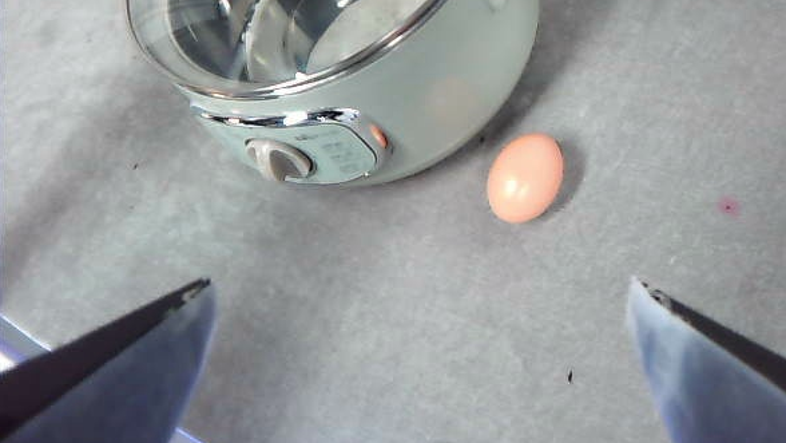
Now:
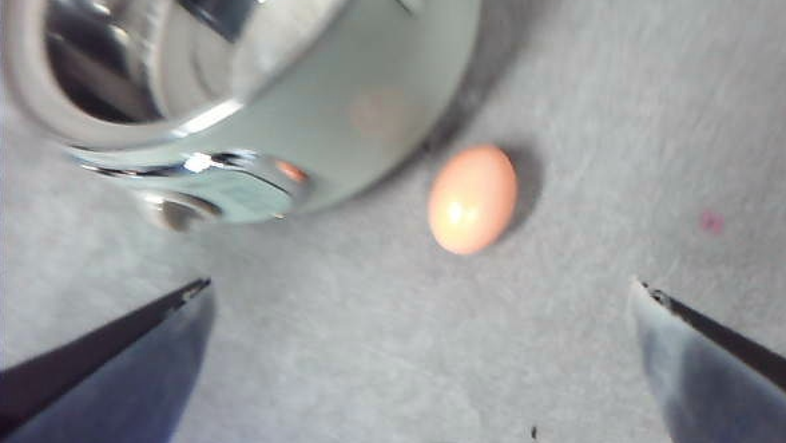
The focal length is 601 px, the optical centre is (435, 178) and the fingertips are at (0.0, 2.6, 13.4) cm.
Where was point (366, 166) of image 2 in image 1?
[437, 143]
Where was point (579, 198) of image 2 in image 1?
[615, 184]
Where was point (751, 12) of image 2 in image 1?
[766, 41]
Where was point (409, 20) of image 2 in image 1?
[491, 18]
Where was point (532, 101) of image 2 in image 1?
[577, 104]
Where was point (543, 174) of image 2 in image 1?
[584, 164]
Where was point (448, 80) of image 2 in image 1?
[510, 78]
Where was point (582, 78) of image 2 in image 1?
[620, 87]
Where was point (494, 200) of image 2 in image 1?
[544, 179]
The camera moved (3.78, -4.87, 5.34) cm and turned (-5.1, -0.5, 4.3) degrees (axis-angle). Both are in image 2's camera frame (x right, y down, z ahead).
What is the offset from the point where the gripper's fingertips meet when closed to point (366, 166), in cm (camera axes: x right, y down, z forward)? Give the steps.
Match in image 1: (437, 143)
Lens distortion: small
With the camera's turn undone = (437, 143) rotated by (5.1, 0.5, -4.3) degrees = (438, 89)
Shift in y = 89 − 166 = -77 px
Pixels from centre = 89 − 178 = -89 px
Depth = (focal length × move down − pixels from centre × move ahead) ÷ shift = (601 × (-4.87) − (-89) × 5.34) ÷ (-77) = (-2926.87 − (-475.26)) ÷ (-77) = -2451.61 ÷ (-77) = 31.8 cm
Right of the camera = (x − centre x) × depth ÷ focal length = (366 − 435) × 31.8 ÷ 601 = -3.7 cm
Down from the camera = (y − centre y) × depth ÷ focal length = (166 − 178) × 31.8 ÷ 601 = -0.6 cm
From the fingertips = (right, down, depth) − fingertips = (-3.7, -0.6, 31.8) − (0.0, 2.6, 13.4) = (-3.7, -3.2, 18.4) cm
Between the fingers? no
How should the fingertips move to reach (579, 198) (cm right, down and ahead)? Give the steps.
Match in image 1: (615, 184)
Lens distortion: small
With the camera's turn undone = (615, 184) rotated by (5.1, 0.5, -4.3) degrees = (619, 117)
Shift in y = 117 − 198 = -81 px
Pixels from centre = 117 − 178 = -61 px
Depth = (focal length × move down − pixels from centre × move ahead) ÷ shift = (601 × (-4.87) − (-61) × 5.34) ÷ (-81) = (-2926.87 − (-325.74)) ÷ (-81) = -2601.13 ÷ (-81) = 32.1 cm
Right of the camera = (x − centre x) × depth ÷ focal length = (579 − 435) × 32.1 ÷ 601 = 7.7 cm
Down from the camera = (y − centre y) × depth ÷ focal length = (198 − 178) × 32.1 ÷ 601 = 1.1 cm
From the fingertips = (right, down, depth) − fingertips = (7.7, 1.1, 32.1) − (0.0, 2.6, 13.4) = (7.7, -1.5, 18.7) cm
Between the fingers? no
